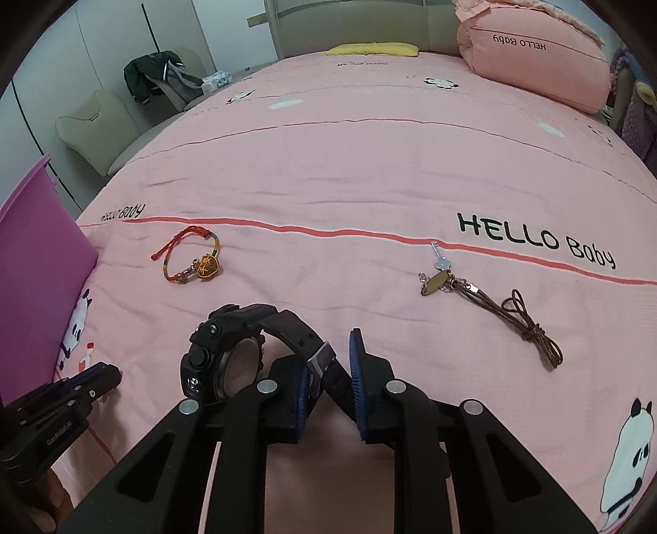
Q1. depth of the spot at x=294, y=77
Options: 1414 millimetres | 650 millimetres
A1. 650 millimetres

Q2. Let me know the depth of the spot at x=289, y=249.
Options: 401 millimetres | 830 millimetres | 194 millimetres
A2. 194 millimetres

Q3. Could you estimate how far the spot at x=123, y=229 is from the camera?
Options: 272 millimetres | 185 millimetres
A3. 272 millimetres

Q4. which is nearer, the spot at x=200, y=216 or the spot at x=190, y=299
Options: the spot at x=200, y=216 | the spot at x=190, y=299
A4. the spot at x=190, y=299

Q5. Let me know the depth of the spot at x=377, y=312.
Options: 151 millimetres | 417 millimetres | 91 millimetres | 251 millimetres
A5. 151 millimetres

